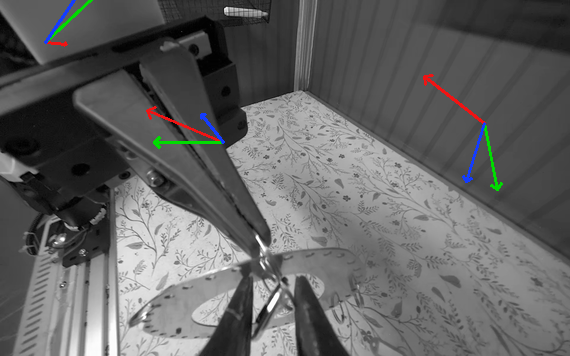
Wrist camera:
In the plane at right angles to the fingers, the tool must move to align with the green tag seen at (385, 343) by 161 mm to the right and 245 mm down.
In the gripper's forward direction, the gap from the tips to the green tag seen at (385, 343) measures 89 mm.
